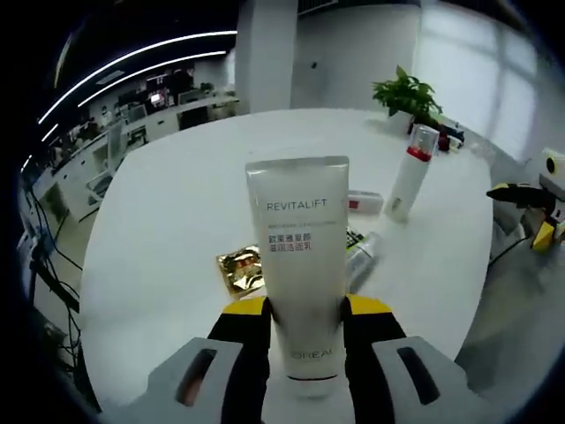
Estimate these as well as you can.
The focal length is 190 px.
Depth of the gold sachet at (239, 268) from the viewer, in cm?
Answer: around 22 cm
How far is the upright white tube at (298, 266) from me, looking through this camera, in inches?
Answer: around 4 in
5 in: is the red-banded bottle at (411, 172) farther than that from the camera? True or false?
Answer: true
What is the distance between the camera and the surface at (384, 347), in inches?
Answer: around 2 in
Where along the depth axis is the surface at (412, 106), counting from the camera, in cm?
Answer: around 64 cm
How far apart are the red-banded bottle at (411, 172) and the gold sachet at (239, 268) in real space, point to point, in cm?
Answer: around 27 cm
